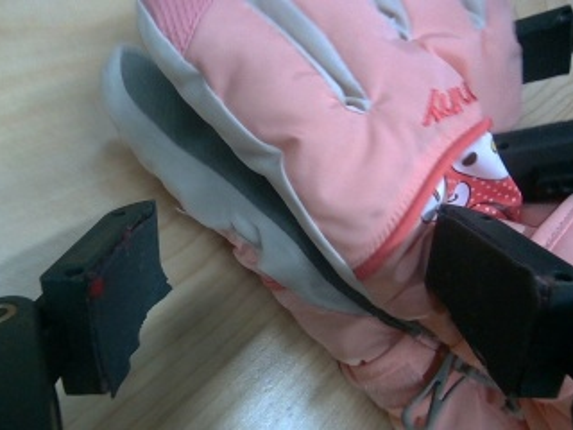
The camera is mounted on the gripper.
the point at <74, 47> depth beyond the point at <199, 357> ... 1 inch
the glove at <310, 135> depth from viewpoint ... 4 inches
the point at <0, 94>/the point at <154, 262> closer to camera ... the point at <154, 262>
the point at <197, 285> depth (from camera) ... 5 inches
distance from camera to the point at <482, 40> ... 5 inches
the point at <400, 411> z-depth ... 5 inches
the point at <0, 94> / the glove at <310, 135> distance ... 4 inches
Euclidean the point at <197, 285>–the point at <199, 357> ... 1 inch
